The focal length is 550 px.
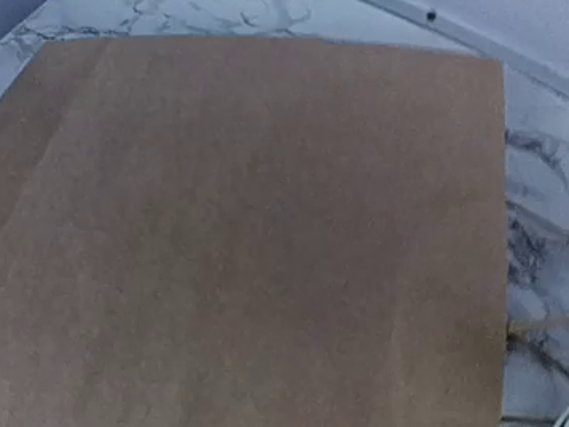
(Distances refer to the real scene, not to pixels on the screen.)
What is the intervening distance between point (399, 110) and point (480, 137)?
46 millimetres

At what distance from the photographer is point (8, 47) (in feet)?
1.849

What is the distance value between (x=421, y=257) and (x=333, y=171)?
61mm

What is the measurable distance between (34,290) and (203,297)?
0.080 m

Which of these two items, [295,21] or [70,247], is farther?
[295,21]

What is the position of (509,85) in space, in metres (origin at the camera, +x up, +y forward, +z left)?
(0.107, 0.429, -0.190)

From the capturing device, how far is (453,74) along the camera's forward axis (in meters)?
0.304

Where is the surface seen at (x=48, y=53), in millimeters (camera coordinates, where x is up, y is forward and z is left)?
(112, 346, 162)

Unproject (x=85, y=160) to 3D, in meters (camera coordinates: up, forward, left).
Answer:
(0.029, 0.279, 0.106)

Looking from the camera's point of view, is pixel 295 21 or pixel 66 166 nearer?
pixel 66 166

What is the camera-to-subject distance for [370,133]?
0.917ft

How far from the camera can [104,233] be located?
0.819ft

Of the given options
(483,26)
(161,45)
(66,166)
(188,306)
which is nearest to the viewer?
(188,306)

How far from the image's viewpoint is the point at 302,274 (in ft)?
0.767

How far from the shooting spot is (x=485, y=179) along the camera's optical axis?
0.260 metres

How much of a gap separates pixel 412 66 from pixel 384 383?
7.37 inches

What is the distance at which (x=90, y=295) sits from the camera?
0.231 m

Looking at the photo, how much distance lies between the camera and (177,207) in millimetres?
257

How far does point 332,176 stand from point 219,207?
0.185ft

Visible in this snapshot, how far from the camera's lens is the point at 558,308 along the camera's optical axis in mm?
334

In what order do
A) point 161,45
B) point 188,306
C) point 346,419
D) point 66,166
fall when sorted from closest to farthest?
point 346,419, point 188,306, point 66,166, point 161,45

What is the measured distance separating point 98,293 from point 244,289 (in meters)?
0.065

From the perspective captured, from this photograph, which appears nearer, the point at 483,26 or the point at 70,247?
the point at 70,247
